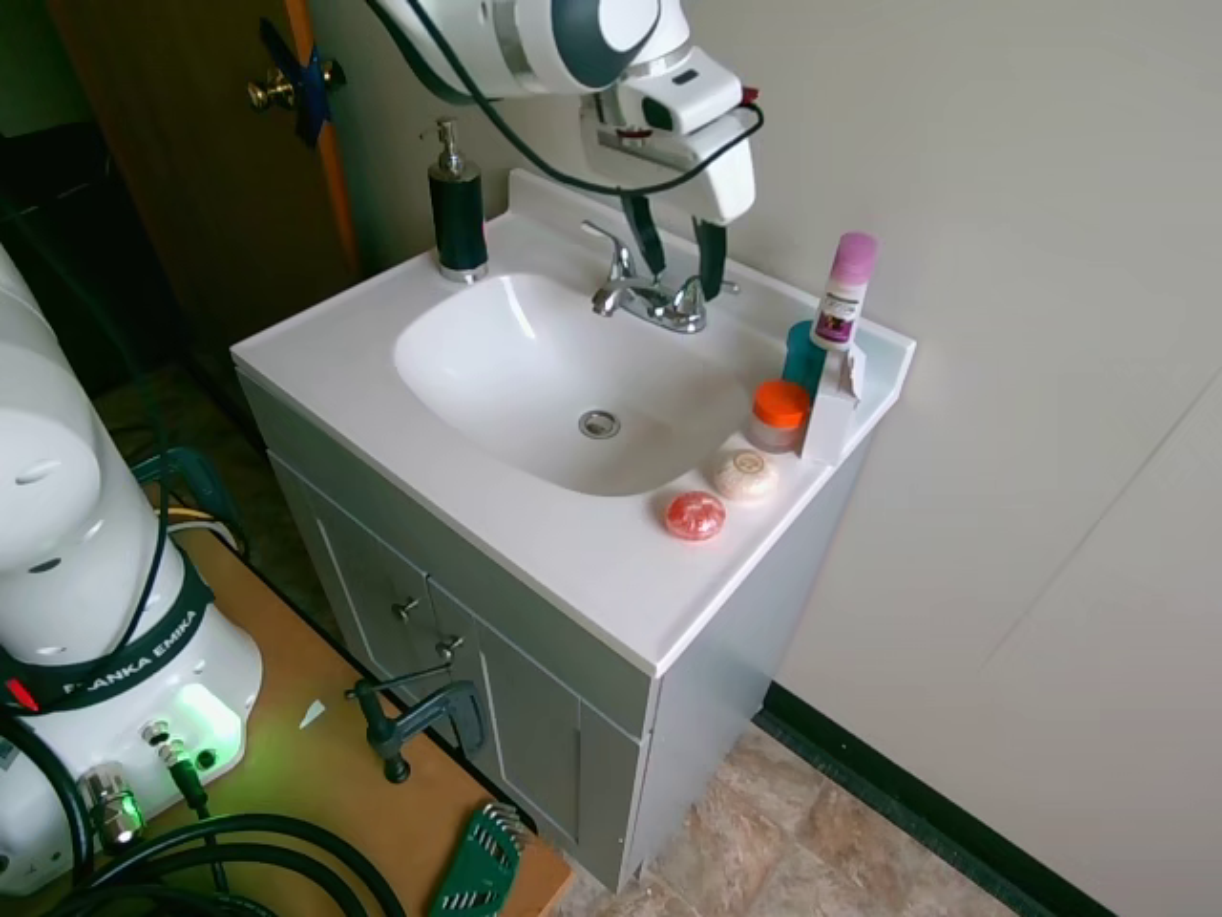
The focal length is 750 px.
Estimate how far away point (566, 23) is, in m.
0.46
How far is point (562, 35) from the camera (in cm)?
46.6
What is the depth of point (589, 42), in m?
0.47
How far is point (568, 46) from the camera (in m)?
0.47
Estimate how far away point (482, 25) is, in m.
0.49
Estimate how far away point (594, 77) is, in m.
0.49
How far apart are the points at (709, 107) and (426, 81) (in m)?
0.21
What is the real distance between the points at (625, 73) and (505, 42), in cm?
11.2
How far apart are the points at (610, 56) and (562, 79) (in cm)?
3.5
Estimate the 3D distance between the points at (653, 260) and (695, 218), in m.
0.12
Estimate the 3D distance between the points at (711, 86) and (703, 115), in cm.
2.2
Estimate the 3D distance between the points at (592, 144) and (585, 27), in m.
0.23
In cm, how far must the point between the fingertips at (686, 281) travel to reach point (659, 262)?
4.1
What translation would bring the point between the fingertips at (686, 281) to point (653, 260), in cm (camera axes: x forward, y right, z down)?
1.7, -3.1, -2.5
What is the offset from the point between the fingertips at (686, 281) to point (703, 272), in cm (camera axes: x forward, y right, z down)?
-5.8, 1.0, 0.5
